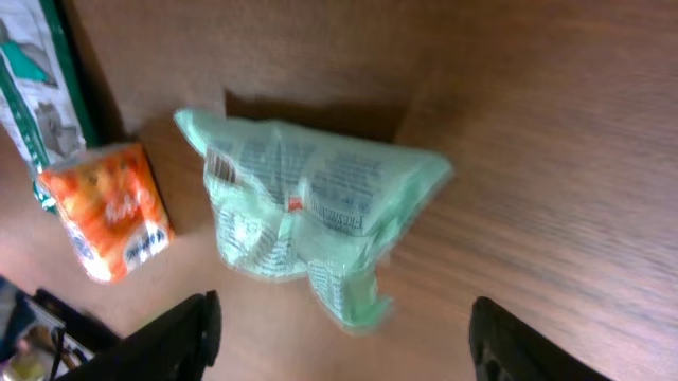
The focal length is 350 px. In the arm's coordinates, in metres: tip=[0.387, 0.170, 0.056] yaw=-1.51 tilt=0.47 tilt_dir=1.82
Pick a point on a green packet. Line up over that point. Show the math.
Green packet: at (319, 194)
Spot straight below the gripper: (369, 261)
Error right in the image ≈ -0.022 m
Error up in the image ≈ 0.017 m
Image right, in the arm's axes = (cos(yaw), sin(yaw)) = (cos(-1.51), sin(-1.51)) = (0.061, -0.998)
Image up, in the arm's axes = (-sin(yaw), cos(yaw)) = (0.998, 0.061)
Move = error right × image right + error up × image up = -0.022 × (0.061, -0.998) + 0.017 × (0.998, 0.061) = (0.016, 0.023) m
Goal = tip + move = (0.387, 0.170) + (0.016, 0.023) = (0.403, 0.193) m
Length of the move = √(0.016² + 0.023²) = 0.028 m
Lined up already (within 0.02 m)? 0.028 ≥ 0.02, so no
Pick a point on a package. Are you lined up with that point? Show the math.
Package: at (100, 184)
Spot straight below the gripper: (369, 261)
Error right in the image ≈ -0.162 m
Error up in the image ≈ -0.014 m, ignoring height (the point only appears above the landing spot because of the viewpoint)
Image right, in the arm's axes = (cos(yaw), sin(yaw)) = (cos(-1.51), sin(-1.51)) = (0.061, -0.998)
Image up, in the arm's axes = (-sin(yaw), cos(yaw)) = (0.998, 0.061)
Move = error right × image right + error up × image up = -0.162 × (0.061, -0.998) + (-0.014) × (0.998, 0.061) = (-0.024, 0.161) m
Goal = tip + move = (0.387, 0.170) + (-0.024, 0.161) = (0.363, 0.331) m
Length of the move = √((-0.024)² + 0.161²) = 0.163 m
Lined up (within 0.02 m)? 0.163 ≥ 0.02, so no
